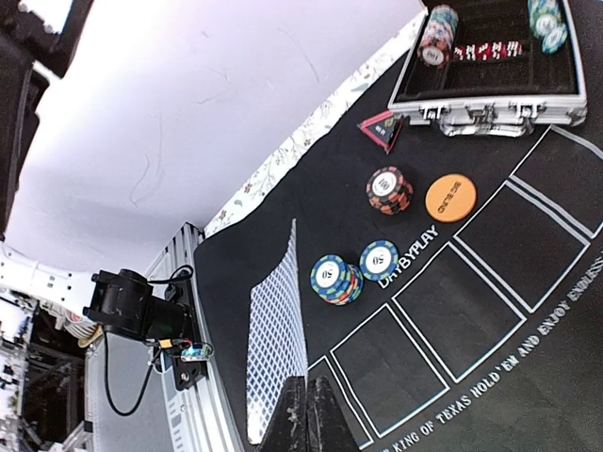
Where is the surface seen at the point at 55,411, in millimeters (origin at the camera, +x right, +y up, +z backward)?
(-2675, -2027, -2315)

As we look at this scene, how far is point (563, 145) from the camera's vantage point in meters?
0.214

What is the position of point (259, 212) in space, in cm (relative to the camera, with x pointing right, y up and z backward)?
(-6.2, 1.7, -45.4)

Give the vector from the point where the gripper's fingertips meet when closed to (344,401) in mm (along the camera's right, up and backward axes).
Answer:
(35, -104, -158)

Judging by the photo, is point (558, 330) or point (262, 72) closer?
point (558, 330)

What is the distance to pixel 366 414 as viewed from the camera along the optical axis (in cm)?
23.3

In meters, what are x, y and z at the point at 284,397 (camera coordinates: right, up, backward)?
(-0.005, -0.046, -0.077)

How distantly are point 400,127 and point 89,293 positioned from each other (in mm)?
435

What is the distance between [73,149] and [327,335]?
492 millimetres

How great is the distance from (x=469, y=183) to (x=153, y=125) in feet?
1.532

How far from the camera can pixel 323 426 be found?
0.210 feet

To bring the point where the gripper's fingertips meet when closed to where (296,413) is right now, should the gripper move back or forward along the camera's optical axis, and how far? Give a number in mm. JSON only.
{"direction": "back", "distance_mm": 24}

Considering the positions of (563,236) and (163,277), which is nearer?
(563,236)

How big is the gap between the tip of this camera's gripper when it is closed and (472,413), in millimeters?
173

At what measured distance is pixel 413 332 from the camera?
0.244 meters

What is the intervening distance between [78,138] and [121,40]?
17.6 cm

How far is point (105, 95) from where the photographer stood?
40.9cm

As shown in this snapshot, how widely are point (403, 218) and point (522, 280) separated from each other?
0.421 feet

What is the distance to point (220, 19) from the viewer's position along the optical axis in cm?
40.8

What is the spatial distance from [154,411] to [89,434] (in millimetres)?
372

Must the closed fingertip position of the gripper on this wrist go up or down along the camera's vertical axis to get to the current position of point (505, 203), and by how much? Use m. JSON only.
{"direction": "up", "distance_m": 0.069}

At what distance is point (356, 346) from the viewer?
0.271m

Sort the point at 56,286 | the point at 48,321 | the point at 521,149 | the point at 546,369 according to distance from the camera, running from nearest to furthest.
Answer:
the point at 546,369 → the point at 521,149 → the point at 56,286 → the point at 48,321

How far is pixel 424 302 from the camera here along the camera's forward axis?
24.9 cm

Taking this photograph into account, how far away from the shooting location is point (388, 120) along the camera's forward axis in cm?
36.3

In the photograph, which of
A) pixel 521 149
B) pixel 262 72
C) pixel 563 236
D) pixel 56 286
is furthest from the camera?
pixel 262 72

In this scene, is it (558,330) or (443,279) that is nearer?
(558,330)
